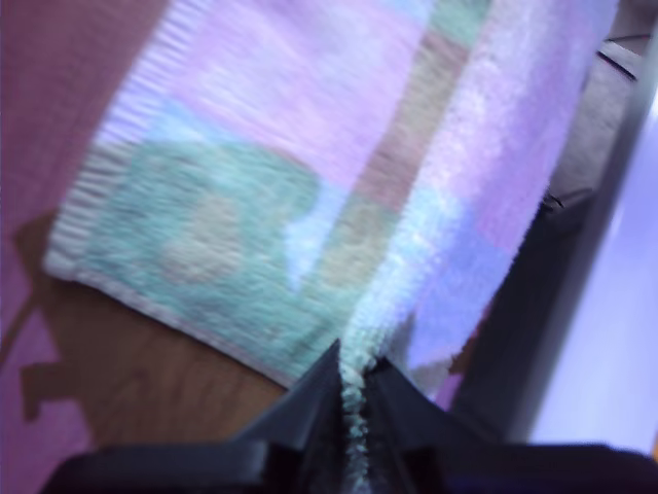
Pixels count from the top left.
the wooden table located at (155, 413) depth from viewpoint: 0.18 metres
Distance (the surface at (626, 178), the tea towel located at (258, 206)): 0.16 metres
the tea towel located at (258, 206) camera range: 0.19 metres
the surface at (204, 187) distance from viewpoint: 0.19 metres
